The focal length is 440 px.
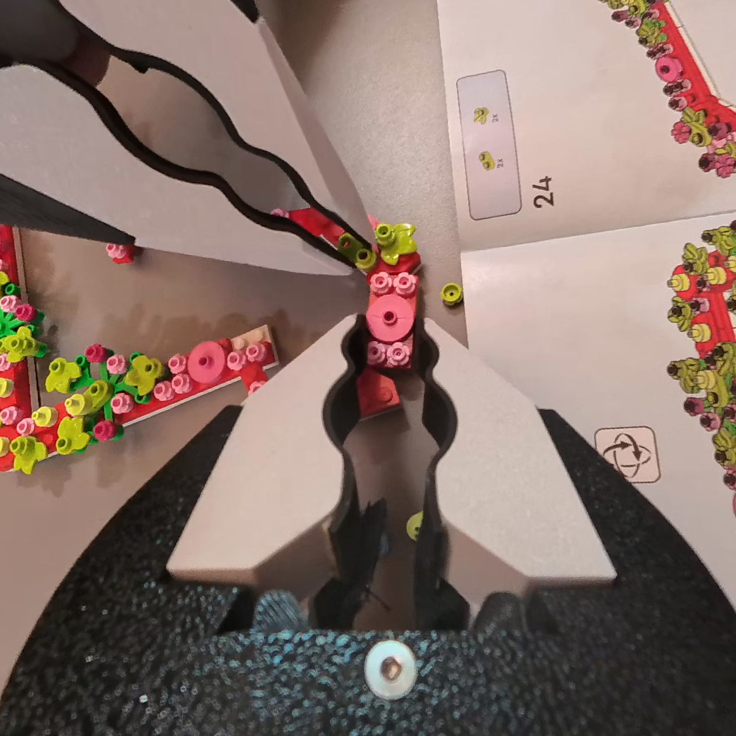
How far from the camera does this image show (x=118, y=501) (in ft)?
0.585

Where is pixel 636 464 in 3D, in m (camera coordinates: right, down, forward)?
(0.080, 0.029, 0.126)

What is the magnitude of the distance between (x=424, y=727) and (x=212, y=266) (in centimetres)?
17.7

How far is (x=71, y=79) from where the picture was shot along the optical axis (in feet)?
0.320

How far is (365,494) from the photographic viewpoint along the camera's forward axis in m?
0.150

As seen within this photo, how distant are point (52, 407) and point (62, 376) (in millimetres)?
15

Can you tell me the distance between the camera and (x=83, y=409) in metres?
0.168

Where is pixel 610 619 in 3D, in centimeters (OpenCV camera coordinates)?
(3.3, 3.4, 5.7)

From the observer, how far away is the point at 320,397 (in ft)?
0.322

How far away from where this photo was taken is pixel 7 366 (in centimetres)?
19.3

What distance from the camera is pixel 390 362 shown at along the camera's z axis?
0.142 meters

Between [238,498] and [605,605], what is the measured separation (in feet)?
0.191

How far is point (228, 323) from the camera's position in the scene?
0.587 feet

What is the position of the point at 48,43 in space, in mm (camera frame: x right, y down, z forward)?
(-80, -82, 113)

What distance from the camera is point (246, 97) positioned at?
109 millimetres
